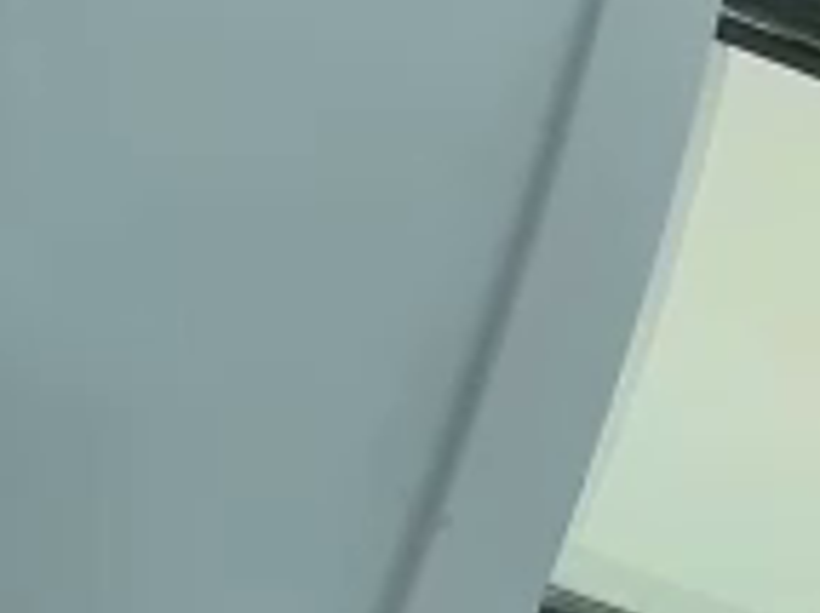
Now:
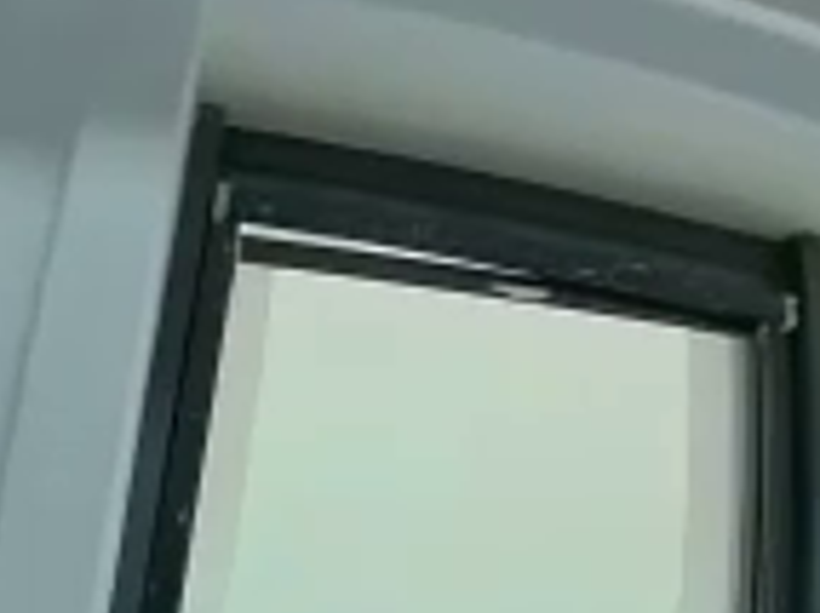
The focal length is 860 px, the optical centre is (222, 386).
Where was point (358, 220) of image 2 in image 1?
out of view
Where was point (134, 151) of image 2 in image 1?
out of view
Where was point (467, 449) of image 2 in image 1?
out of view
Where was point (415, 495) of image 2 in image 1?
out of view
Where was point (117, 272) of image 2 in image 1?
out of view
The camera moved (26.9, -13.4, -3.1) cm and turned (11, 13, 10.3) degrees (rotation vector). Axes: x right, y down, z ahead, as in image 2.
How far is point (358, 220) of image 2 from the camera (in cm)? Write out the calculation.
In image 1: out of view, so can't triangulate
Depth by eye ≈ 112.4 cm
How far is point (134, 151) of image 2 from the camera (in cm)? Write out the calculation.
In image 1: out of view, so can't triangulate
Depth by eye ≈ 80.7 cm
